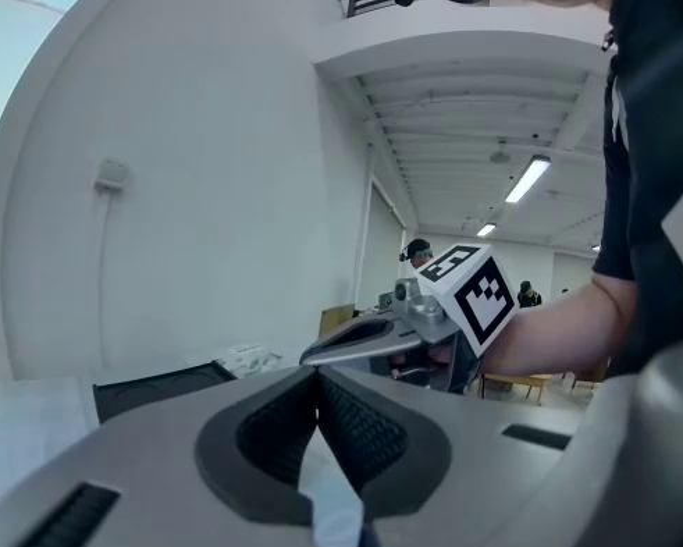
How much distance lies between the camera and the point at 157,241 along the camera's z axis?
51.0cm

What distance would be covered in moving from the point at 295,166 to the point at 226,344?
0.983 metres

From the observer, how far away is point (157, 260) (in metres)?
0.517

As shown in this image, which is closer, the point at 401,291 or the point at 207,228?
the point at 401,291

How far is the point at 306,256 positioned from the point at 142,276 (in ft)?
2.994

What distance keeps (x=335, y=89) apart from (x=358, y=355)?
74.37 inches

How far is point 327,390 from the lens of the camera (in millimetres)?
96

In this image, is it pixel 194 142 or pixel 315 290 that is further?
pixel 315 290

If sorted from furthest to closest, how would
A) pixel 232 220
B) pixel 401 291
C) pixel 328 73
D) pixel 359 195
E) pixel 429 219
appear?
pixel 429 219, pixel 359 195, pixel 328 73, pixel 232 220, pixel 401 291

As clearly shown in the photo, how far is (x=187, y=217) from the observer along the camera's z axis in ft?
1.927

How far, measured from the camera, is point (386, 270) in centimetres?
382.0

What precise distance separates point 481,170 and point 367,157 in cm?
163.1

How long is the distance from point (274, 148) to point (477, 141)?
86.80 inches

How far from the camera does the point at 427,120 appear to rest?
5.716 feet

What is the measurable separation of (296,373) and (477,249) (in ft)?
0.557

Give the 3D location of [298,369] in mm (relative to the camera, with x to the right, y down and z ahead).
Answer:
(-21, 49, 100)

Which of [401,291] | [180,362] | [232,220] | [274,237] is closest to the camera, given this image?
[401,291]

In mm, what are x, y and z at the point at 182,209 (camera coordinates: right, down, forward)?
(-529, -216, 568)

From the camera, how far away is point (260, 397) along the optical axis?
0.073m

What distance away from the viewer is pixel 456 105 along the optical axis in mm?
1463

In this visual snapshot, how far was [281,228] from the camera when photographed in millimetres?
1047

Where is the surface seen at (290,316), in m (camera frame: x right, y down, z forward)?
(-0.303, 0.260, 1.213)
